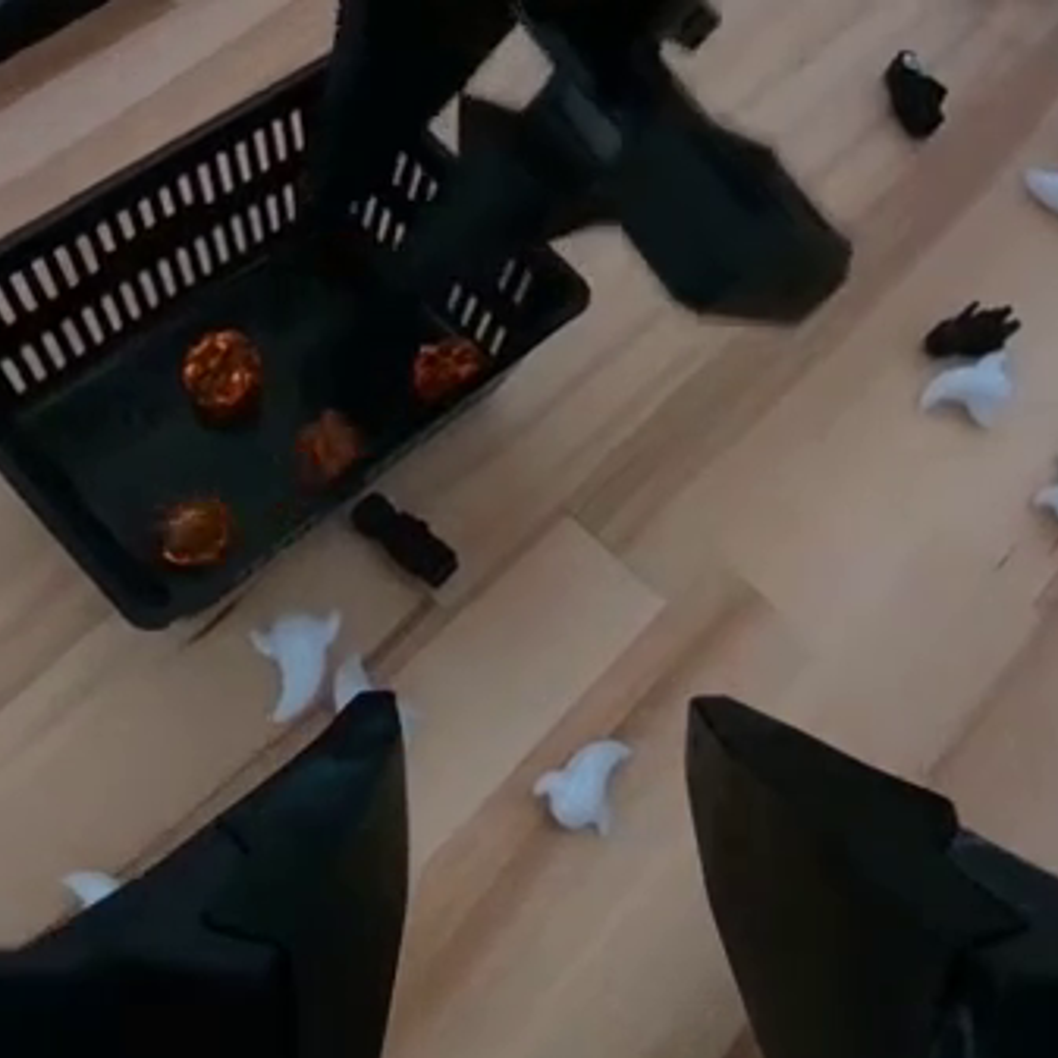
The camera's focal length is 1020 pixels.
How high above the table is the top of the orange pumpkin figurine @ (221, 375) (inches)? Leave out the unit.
0.6
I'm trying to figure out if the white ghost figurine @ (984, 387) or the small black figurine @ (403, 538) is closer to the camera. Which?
small black figurine
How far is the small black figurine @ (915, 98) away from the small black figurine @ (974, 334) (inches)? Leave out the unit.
4.3
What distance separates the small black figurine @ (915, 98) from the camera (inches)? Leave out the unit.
15.8
